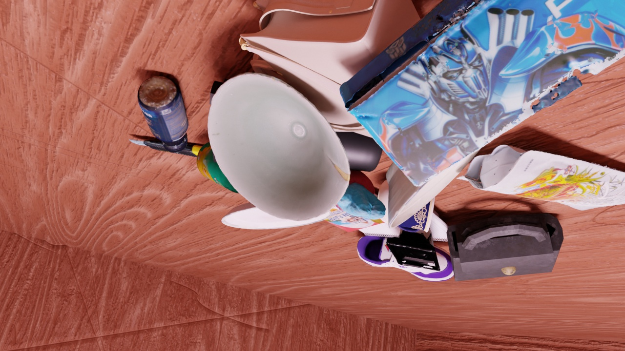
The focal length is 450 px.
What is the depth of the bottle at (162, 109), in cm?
64.7
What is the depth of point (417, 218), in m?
0.728
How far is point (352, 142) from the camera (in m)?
0.527
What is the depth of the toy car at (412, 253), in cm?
89.8
